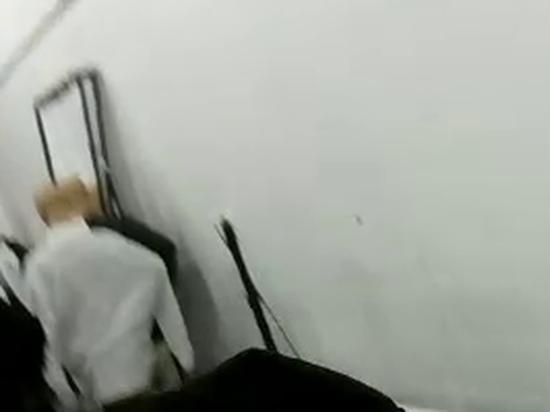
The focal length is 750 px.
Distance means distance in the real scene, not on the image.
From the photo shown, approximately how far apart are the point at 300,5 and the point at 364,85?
0.823ft

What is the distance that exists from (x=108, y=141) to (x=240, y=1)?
969 millimetres

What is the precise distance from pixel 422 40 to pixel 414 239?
478mm

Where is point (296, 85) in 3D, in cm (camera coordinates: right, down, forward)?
(5.3, -29.6, 184.0)

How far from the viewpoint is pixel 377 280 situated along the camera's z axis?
6.197 feet

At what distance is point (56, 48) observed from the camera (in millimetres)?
2684

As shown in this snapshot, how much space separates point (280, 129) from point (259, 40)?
0.24 meters

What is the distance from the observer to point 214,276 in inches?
97.36

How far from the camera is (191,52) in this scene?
210.2cm

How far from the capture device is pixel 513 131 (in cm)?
143.7

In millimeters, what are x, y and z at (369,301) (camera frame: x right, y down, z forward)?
(247, 249, 1951)

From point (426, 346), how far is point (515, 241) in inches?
17.70

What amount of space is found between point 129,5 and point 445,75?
1.14 m

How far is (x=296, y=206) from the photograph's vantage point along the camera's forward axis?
2.01m

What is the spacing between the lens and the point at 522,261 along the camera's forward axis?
1.53 meters

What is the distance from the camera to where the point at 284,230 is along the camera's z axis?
209.2 cm

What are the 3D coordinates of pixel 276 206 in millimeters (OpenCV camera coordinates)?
(3, 0, 2081)

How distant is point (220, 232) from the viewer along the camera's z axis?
2.33 metres
